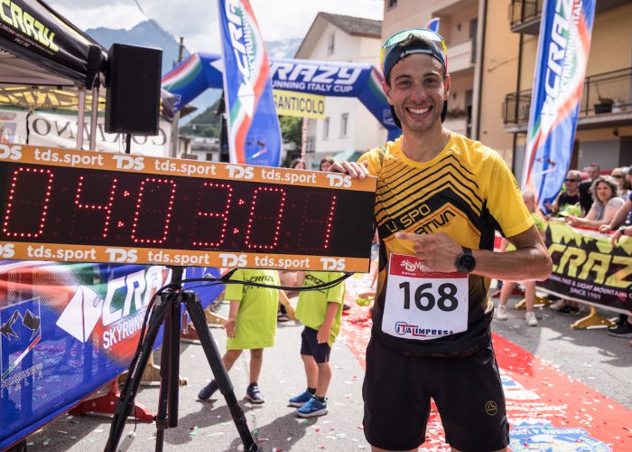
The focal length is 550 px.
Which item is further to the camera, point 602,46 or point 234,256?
point 602,46

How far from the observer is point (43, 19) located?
462 cm

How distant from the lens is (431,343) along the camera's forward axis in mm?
2324

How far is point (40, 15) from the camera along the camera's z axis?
14.9 ft

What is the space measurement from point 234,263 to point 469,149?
1.14m

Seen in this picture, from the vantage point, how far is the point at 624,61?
1836cm

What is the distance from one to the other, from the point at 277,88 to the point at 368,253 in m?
11.3

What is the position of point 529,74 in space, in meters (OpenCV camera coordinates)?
(8.73, -6.18, 22.62)

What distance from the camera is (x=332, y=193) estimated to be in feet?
8.18

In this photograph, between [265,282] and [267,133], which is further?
[267,133]

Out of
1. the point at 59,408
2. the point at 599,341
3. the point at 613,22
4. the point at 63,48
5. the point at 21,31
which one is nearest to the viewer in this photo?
the point at 59,408

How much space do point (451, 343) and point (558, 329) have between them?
6.11 m

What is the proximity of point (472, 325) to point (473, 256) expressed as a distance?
36cm

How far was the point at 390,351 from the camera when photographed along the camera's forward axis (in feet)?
7.93

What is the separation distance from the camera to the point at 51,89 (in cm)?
939

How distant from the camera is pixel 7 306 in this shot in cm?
303

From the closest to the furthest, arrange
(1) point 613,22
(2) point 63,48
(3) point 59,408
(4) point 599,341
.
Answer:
(3) point 59,408 < (2) point 63,48 < (4) point 599,341 < (1) point 613,22

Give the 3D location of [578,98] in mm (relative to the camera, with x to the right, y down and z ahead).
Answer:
(4375, -2116, 9234)

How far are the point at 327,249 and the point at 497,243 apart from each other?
819 centimetres

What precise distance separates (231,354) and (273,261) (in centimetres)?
247

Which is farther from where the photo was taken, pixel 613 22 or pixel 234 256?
pixel 613 22

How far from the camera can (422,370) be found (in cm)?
234

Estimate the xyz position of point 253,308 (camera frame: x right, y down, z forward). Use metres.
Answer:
(-0.53, 0.69, 4.64)
